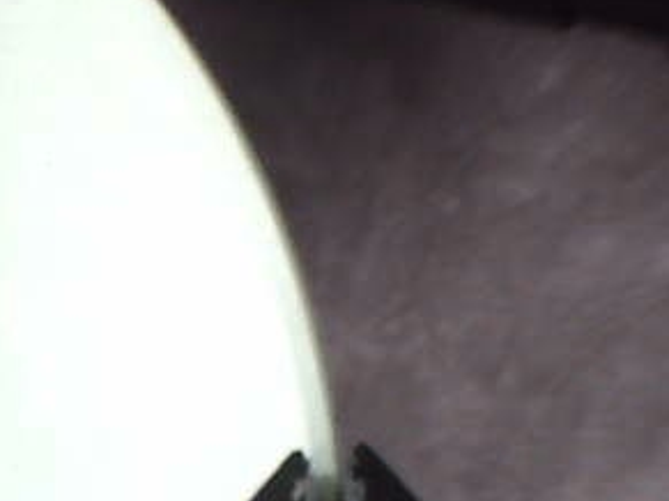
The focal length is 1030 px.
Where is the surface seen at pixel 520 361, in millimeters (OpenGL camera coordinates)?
(45, -27, -251)

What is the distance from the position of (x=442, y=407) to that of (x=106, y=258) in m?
0.125

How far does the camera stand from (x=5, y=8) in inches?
6.13

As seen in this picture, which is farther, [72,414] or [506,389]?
[506,389]

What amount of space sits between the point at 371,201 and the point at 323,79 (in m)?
0.038

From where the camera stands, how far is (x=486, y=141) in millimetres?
262

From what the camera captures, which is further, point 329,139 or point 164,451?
point 329,139

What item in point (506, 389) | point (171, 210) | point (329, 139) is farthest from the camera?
point (329, 139)

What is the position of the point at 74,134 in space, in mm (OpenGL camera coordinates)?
(-39, 17, -156)

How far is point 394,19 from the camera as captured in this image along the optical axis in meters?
0.277

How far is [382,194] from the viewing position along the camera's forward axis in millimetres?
273

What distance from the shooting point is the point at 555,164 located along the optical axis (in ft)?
0.829

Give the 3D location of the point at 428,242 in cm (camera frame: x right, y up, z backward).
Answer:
(2.4, 0.2, -26.6)

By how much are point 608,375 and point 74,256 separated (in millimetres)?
135

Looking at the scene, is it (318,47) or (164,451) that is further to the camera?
(318,47)

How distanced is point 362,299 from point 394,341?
1.4 centimetres

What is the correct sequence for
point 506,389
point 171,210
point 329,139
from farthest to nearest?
point 329,139 → point 506,389 → point 171,210

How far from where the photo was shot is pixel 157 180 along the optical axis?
0.489 feet

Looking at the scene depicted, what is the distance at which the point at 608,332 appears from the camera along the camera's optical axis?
242 millimetres

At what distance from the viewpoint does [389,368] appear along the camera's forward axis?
0.267 metres

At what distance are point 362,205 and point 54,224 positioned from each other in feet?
0.411

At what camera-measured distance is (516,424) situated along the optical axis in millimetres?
250

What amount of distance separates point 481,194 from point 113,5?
0.443 ft
